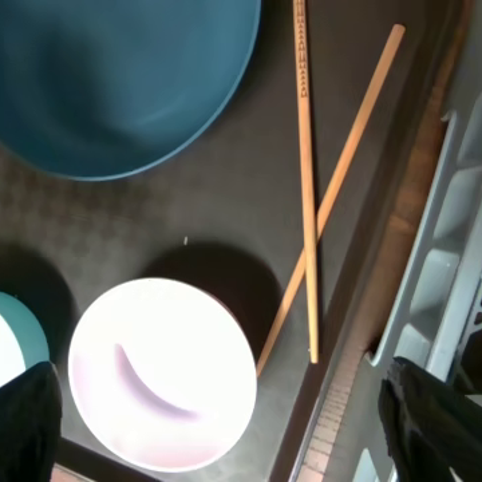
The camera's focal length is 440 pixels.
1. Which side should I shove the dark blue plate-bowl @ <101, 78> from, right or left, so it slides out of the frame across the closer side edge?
right
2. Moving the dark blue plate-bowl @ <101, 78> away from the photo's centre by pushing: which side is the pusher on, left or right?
right
